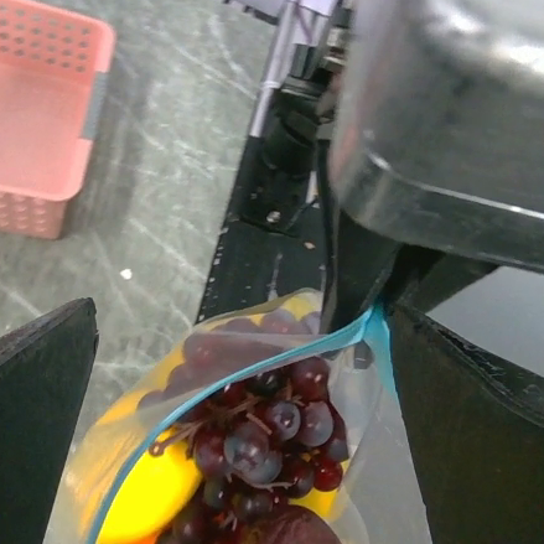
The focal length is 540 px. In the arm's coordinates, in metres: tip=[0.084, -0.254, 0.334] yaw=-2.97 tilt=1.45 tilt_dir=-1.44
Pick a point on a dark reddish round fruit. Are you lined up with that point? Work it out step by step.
Dark reddish round fruit: pixel (327, 469)
Going straight down, the gripper lands at: (111, 478)
Gap right in the picture ≈ 0.084 m
Gap up in the picture ≈ -0.018 m
Picture right, in the arm's axes = (cos(yaw), sin(yaw)) = (cos(-2.97), sin(-2.97)) = (-0.985, -0.171)
Picture up, in the arm's axes = (-sin(yaw), cos(yaw)) = (0.171, -0.985)
Move = gap right · picture right + gap up · picture up = 0.084 · (-0.985, -0.171) + (-0.018) · (0.171, -0.985) = (-0.086, 0.003) m
New position = tip + move = (0.084, -0.254) + (-0.086, 0.003) = (-0.002, -0.251) m
Length of the move = √((-0.086)² + 0.003²) = 0.086 m
Lined up (within 0.02 m)? 0.086 ≥ 0.02, so no
